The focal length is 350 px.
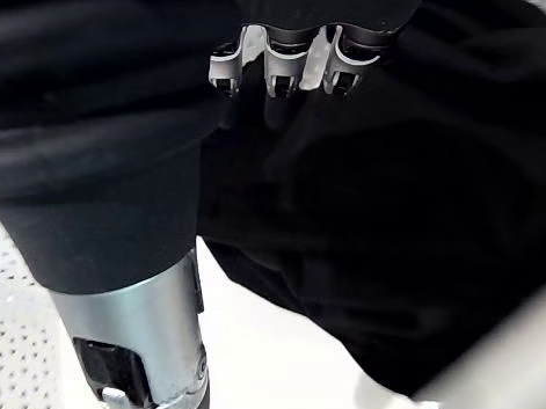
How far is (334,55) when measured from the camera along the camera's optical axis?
12.6 cm

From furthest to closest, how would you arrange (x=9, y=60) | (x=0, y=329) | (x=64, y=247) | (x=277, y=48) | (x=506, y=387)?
(x=0, y=329) → (x=506, y=387) → (x=277, y=48) → (x=64, y=247) → (x=9, y=60)

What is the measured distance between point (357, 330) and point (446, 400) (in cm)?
5.3

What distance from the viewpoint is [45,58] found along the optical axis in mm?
44

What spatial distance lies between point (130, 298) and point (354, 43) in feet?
0.332

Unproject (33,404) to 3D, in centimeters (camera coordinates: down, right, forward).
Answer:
(14.8, -17.6, 24.8)

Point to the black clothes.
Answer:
(402,223)

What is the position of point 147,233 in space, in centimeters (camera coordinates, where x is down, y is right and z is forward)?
(0.6, -2.5, 6.7)

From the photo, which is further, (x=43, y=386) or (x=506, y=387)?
(x=43, y=386)

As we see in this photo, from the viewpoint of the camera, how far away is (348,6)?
0.257ft

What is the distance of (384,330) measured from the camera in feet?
0.702

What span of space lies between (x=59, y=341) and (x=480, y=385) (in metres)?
0.305

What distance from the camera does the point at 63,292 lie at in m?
0.071

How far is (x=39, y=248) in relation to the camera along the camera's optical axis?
6.4 centimetres

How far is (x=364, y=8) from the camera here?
8.0 cm

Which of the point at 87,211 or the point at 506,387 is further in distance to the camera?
the point at 506,387

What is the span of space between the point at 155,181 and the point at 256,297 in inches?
8.52

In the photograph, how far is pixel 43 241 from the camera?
63 mm
